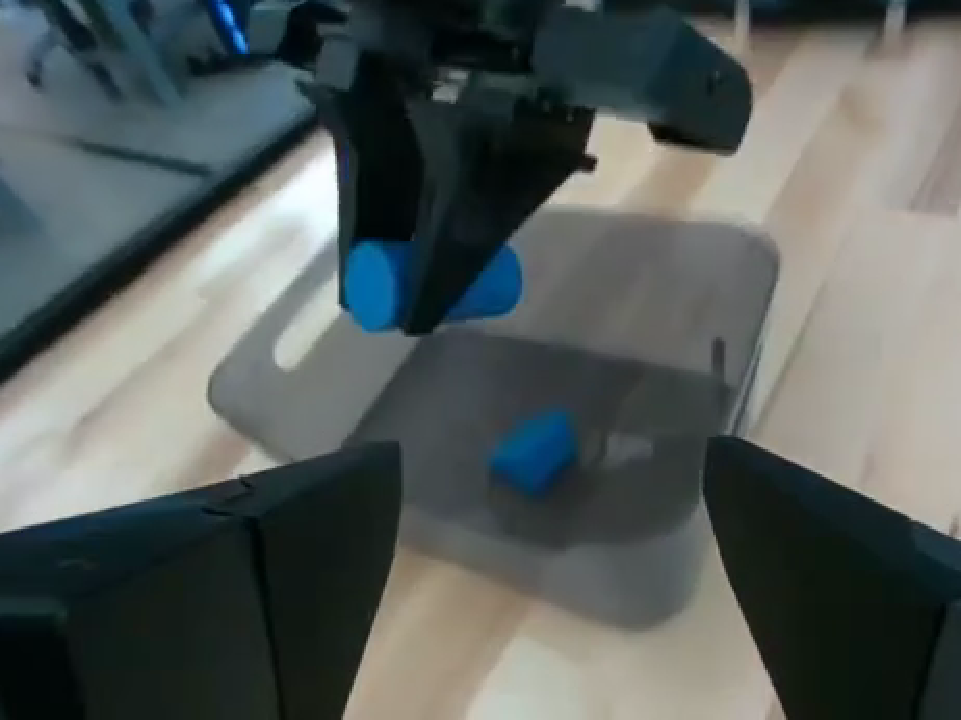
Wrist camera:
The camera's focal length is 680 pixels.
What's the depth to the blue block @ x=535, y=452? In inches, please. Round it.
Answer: 11 in.
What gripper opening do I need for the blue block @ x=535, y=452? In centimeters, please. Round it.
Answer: 4 cm.
